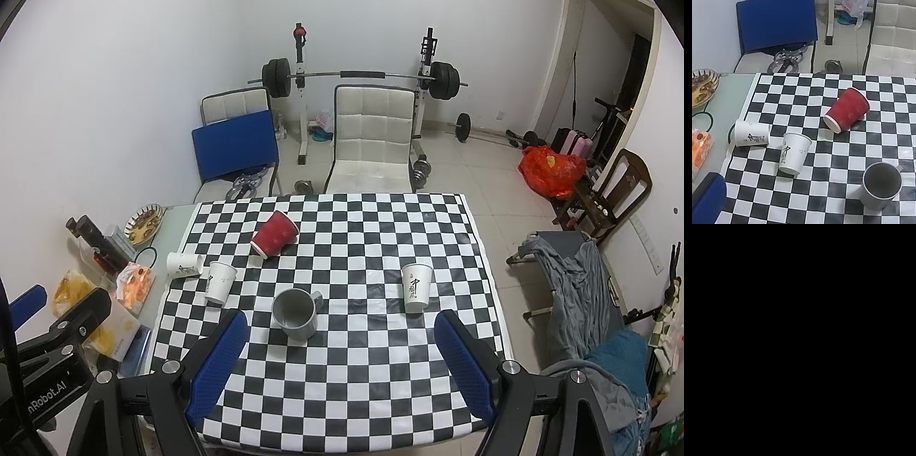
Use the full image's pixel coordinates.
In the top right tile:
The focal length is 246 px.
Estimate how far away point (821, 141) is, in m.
0.659
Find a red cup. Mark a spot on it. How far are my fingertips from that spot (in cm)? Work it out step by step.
Where the fingertips would meet: at (818, 168), depth: about 13.1 cm
Red cup: at (846, 109), depth: about 64.3 cm
Ahead = object depth - fingertip depth = 64.3 - 13.1 = 51.2 cm
Right of the fingertips: about 7.0 cm
Down from the fingertips: about -2.0 cm
Total distance = sqrt(ahead^2 + right^2 + down^2) = sqrt(51.2^2 + 7.0^2 + (-2.0)^2) = 51.7 cm
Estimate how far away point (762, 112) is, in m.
0.725
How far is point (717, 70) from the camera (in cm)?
110.1
